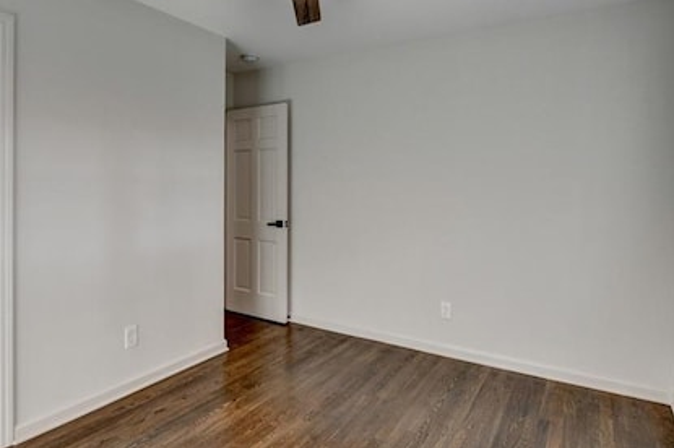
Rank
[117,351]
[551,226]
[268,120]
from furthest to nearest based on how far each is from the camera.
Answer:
[268,120] > [551,226] > [117,351]

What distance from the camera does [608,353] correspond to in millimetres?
3208

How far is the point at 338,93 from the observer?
3980mm

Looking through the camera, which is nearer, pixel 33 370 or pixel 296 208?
pixel 33 370

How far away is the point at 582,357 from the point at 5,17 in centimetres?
384

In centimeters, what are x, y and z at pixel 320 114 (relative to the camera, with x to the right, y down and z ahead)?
(-15, -97, 408)

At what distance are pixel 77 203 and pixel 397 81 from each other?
2500 millimetres

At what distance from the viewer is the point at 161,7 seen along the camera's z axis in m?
2.81

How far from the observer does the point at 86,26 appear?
96.3 inches

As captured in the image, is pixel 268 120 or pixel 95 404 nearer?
pixel 95 404

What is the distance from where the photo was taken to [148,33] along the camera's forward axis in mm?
2803

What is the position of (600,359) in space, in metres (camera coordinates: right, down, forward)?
(1.62, 0.83, 3.23)

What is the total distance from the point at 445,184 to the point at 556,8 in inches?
52.3

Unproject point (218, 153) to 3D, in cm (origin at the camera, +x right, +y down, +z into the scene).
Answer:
(-90, -53, 343)

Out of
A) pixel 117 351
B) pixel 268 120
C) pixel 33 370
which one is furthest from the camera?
pixel 268 120

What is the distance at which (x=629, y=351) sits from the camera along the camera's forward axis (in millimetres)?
3153

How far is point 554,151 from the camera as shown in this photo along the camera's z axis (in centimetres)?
325

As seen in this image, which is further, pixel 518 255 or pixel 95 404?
pixel 518 255

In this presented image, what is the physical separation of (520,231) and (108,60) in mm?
2878

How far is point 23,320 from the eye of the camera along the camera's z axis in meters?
2.26

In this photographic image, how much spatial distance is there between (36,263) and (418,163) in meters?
2.66

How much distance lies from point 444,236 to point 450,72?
1.21 m

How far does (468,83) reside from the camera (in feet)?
11.4
